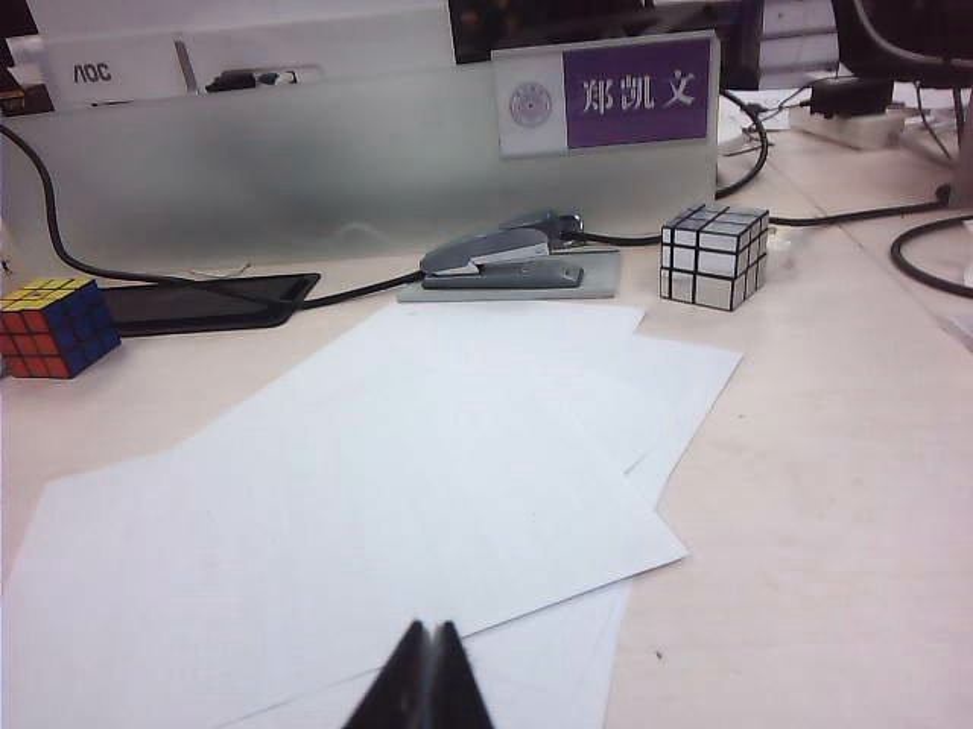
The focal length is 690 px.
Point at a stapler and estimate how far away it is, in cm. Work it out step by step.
Position in the image: (508, 257)
Edge pixels: (501, 224), (501, 287)
Size in pixels = 287 − 224 = 63 px
Actual size ≈ 5.4 cm
Distance from the camera = focal length × actual size ÷ size in pixels = 690 × 5.4 ÷ 63 = 59.1 cm
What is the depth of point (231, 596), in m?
0.310
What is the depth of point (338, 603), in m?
0.299
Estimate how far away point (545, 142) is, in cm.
61.1
